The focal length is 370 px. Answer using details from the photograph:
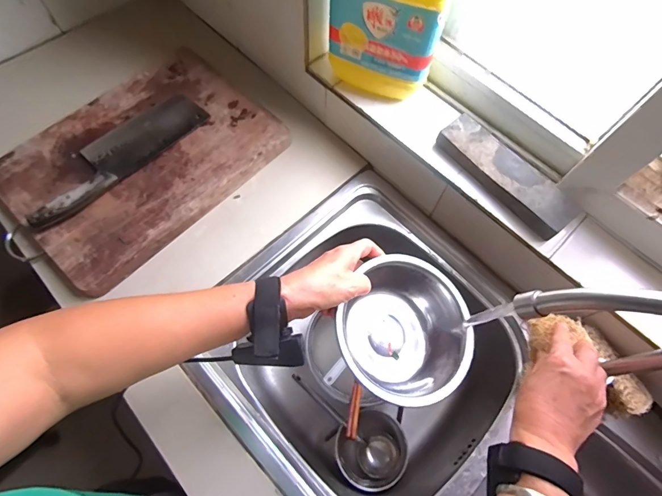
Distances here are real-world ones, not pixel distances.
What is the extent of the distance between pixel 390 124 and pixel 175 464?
54.5 cm

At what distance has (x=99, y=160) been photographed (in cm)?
57.2

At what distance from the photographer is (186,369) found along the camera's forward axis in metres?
0.493

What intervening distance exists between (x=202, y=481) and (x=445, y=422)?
391 mm

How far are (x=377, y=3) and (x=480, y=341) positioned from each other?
1.776 feet

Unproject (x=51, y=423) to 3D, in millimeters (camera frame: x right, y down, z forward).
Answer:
(-222, 140, 296)

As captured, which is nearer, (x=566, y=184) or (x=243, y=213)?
(x=566, y=184)

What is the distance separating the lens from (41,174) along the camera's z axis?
0.566 meters

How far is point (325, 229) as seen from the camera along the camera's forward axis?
23.59 inches

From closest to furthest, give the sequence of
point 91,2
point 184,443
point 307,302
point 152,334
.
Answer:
point 152,334, point 307,302, point 184,443, point 91,2

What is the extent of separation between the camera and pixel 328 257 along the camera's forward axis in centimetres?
38.7

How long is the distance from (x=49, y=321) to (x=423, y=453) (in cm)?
56.5

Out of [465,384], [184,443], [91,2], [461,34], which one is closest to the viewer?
[184,443]

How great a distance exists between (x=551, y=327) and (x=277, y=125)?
1.627 ft

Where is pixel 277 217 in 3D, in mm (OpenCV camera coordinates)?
(-85, -48, 590)

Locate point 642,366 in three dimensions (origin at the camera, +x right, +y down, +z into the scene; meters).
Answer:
(0.319, 0.121, 0.380)

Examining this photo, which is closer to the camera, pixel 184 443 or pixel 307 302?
pixel 307 302

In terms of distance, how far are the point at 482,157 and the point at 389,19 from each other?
0.215 meters

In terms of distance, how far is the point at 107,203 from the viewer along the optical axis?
0.553 metres

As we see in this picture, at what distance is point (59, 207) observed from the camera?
0.520 metres

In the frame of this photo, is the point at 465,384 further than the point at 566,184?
Yes

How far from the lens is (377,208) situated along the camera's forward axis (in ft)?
2.049

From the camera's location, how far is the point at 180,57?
69.0 cm
